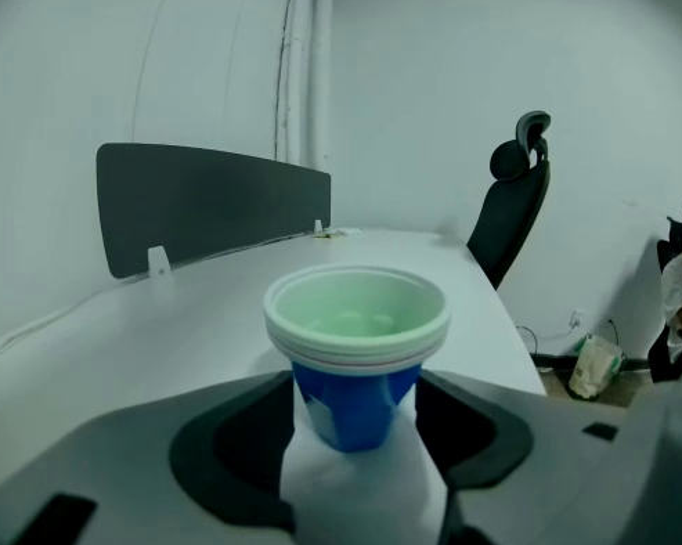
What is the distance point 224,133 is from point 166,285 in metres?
0.509

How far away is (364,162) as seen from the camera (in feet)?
3.098

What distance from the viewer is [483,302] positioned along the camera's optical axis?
250 mm

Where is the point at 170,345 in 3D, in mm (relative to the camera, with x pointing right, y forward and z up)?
(-167, 169, -70)

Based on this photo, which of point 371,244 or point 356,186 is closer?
point 371,244

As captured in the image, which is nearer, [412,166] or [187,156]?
[187,156]

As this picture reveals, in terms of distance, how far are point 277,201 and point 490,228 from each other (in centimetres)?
63.7

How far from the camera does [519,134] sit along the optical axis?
0.320 meters

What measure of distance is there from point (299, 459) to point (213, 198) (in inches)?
20.44

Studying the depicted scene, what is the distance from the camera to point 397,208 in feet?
3.173

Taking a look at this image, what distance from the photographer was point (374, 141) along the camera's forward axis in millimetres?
900

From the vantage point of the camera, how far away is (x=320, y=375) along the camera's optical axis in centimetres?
6.7

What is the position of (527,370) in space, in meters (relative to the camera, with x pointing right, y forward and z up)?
(0.155, 0.127, -0.083)

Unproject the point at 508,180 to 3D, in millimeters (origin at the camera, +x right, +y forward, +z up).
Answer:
(486, 477, 274)

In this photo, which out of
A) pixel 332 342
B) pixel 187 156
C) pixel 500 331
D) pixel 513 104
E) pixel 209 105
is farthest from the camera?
pixel 513 104

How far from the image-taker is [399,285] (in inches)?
3.85

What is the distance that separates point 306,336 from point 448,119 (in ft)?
3.727

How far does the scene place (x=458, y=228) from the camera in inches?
35.49

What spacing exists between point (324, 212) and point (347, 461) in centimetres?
87.7

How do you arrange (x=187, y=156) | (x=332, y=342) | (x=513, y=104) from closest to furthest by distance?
(x=332, y=342) → (x=187, y=156) → (x=513, y=104)

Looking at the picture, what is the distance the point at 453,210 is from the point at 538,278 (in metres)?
0.596

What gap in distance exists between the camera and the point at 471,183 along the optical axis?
2.703 ft

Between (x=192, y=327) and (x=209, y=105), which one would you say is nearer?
(x=192, y=327)
